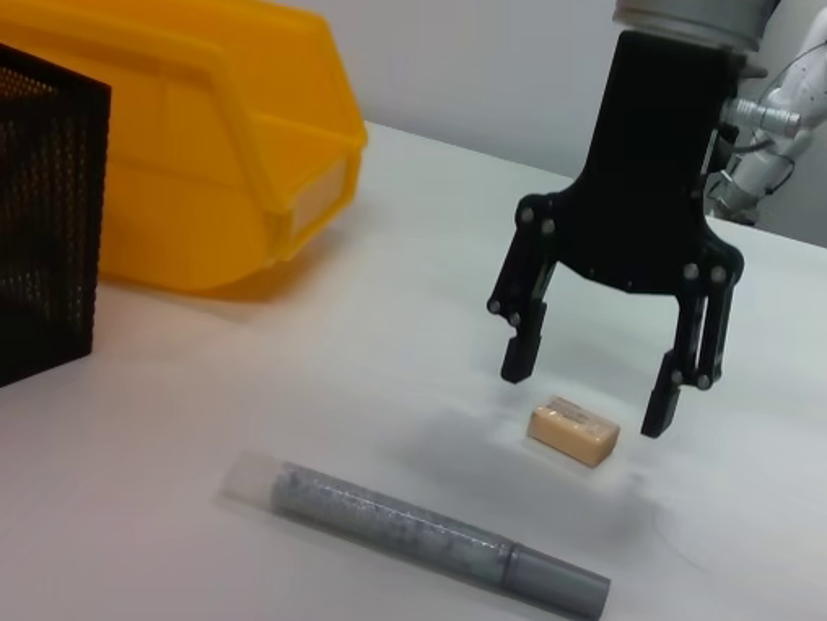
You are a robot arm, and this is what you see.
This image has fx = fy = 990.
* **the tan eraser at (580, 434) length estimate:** 1.4 inches
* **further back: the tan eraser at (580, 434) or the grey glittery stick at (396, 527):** the tan eraser
